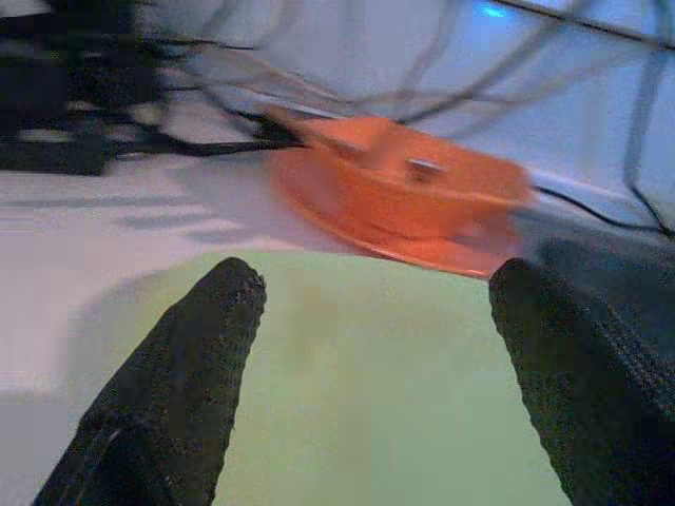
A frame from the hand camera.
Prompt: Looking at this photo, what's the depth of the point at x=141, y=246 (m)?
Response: 0.248 m.

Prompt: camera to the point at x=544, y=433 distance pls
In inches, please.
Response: About 3.1 in from the camera.

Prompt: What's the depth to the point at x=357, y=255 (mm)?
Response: Its depth is about 302 mm.

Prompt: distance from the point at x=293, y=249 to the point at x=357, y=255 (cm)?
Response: ~4.5 cm

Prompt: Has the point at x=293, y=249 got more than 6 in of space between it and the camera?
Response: yes

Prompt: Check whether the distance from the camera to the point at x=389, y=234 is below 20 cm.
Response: no

